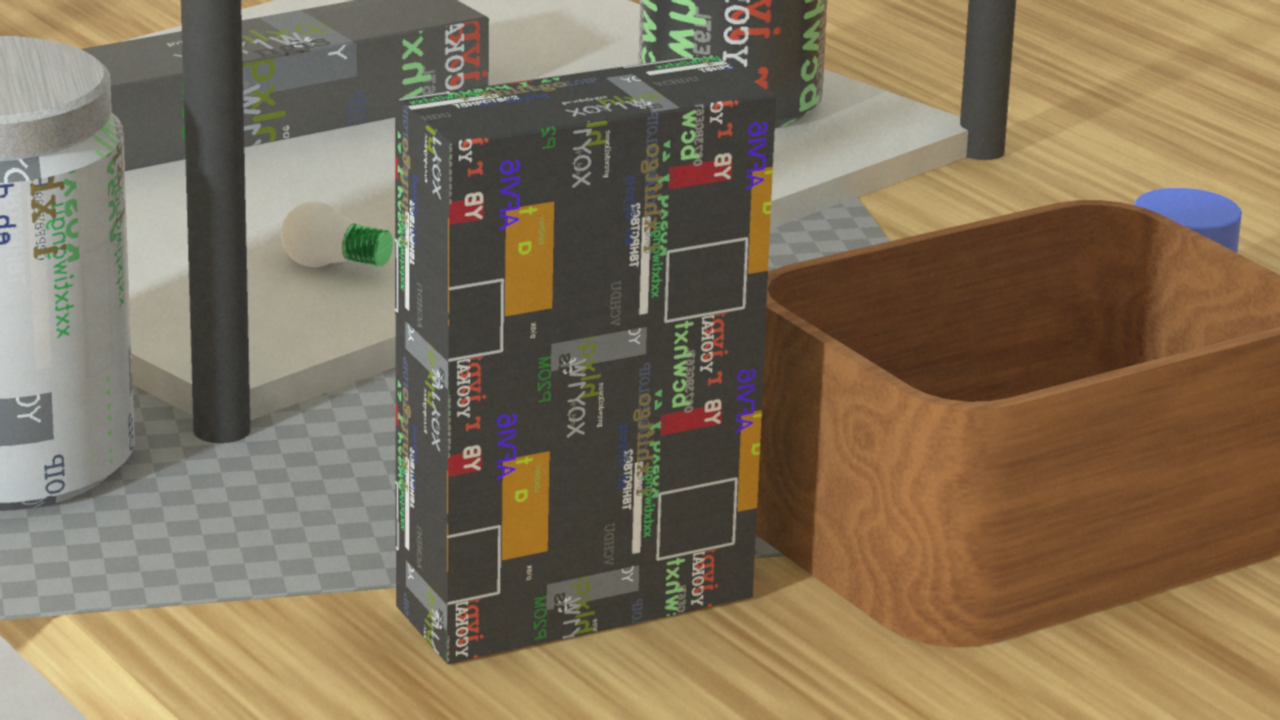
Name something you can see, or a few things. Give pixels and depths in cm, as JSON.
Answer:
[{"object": "bin", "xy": [1035, 466], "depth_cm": 102.5}, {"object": "bulb", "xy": [332, 237], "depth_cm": 124.8}]

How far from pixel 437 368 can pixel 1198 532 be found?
0.835 feet

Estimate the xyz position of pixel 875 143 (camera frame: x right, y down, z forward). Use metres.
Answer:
(0.096, -0.088, 1.395)

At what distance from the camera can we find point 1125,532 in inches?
41.64

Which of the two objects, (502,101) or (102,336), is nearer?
(502,101)

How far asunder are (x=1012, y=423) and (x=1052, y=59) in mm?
545

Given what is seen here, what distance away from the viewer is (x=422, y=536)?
3.354 feet

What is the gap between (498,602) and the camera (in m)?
1.021

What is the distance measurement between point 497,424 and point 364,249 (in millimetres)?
263

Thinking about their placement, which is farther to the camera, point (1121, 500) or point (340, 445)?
point (340, 445)

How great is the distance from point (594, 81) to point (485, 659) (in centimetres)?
17.6

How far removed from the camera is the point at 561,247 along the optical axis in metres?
0.982

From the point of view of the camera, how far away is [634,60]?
1.477 metres

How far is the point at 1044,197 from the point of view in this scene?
1.379 metres

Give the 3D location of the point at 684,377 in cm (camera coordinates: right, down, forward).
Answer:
(1.3, 0.5, 102.0)

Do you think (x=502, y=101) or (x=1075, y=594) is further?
(x=1075, y=594)

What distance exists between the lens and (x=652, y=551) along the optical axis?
1.040m

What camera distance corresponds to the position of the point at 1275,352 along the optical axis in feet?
3.492
